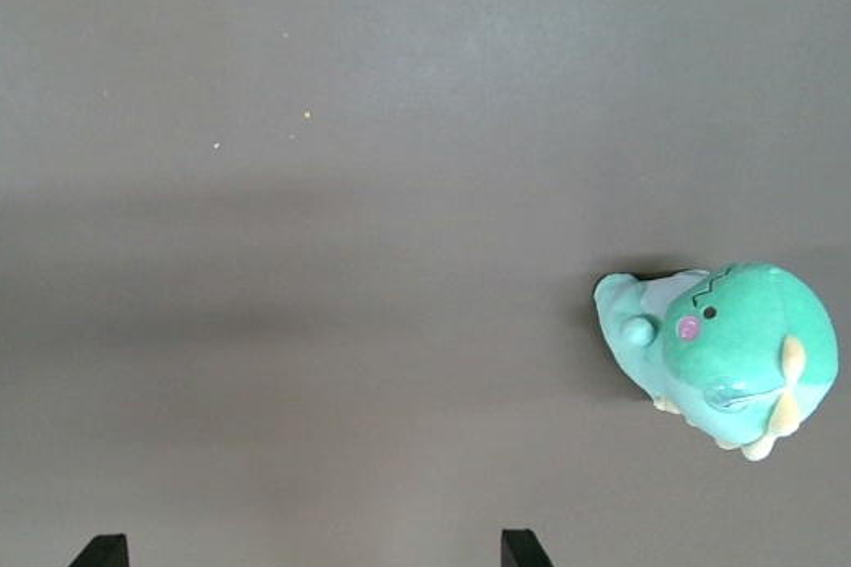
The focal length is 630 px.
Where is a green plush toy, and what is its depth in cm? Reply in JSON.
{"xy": [729, 347], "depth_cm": 39.7}
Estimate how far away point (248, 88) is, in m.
0.51
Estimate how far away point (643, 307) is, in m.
0.49
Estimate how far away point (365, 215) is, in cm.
54.3
